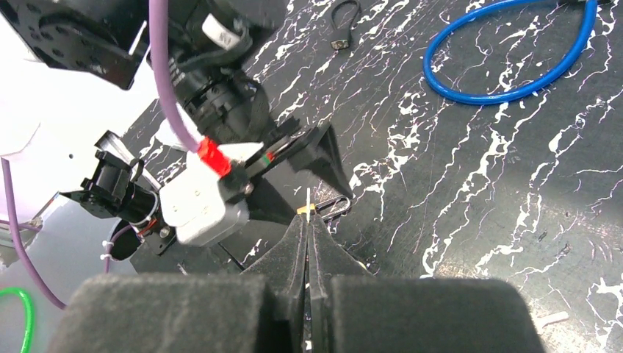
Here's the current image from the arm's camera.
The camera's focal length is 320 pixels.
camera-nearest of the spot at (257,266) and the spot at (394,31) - The spot at (257,266)
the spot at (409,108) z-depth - 45.9 cm
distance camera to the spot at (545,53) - 41.4 cm
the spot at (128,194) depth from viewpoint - 51.2 cm
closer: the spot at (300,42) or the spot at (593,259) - The spot at (593,259)
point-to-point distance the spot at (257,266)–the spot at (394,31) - 55.6 cm
